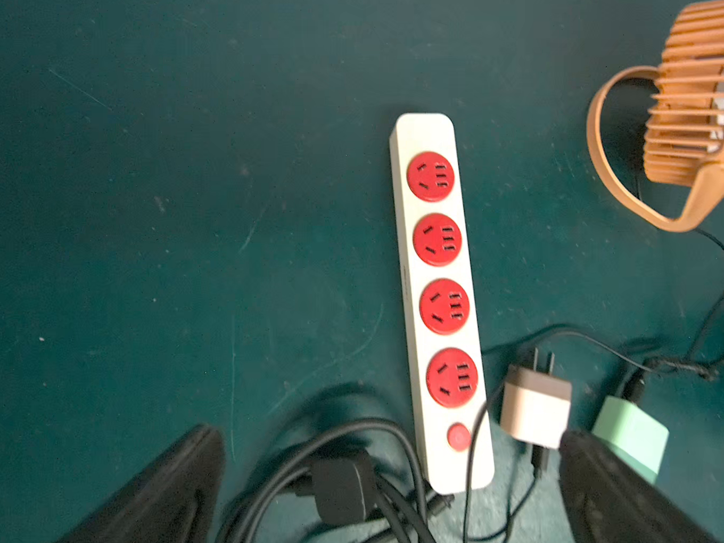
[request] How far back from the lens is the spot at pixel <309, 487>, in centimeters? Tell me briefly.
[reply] The spot at pixel <309, 487> lies at roughly 23.6 cm from the camera.
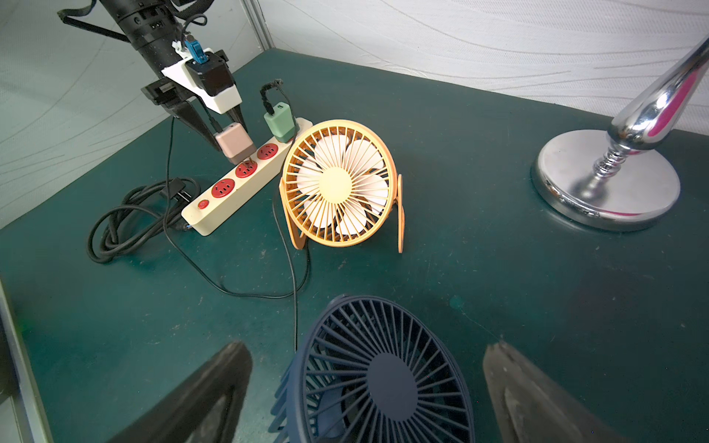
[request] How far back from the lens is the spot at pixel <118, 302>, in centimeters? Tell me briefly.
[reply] The spot at pixel <118, 302> lies at roughly 33.7 cm from the camera.
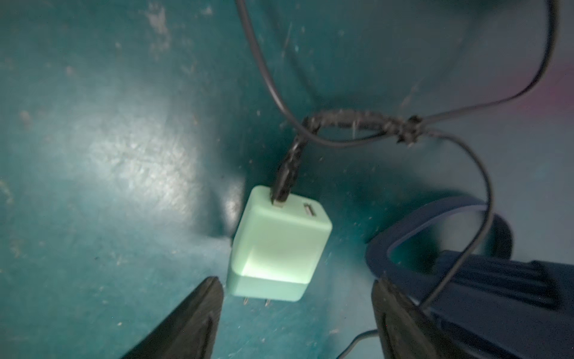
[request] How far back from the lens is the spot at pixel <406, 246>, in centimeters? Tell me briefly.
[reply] The spot at pixel <406, 246> lies at roughly 15.1 cm from the camera.
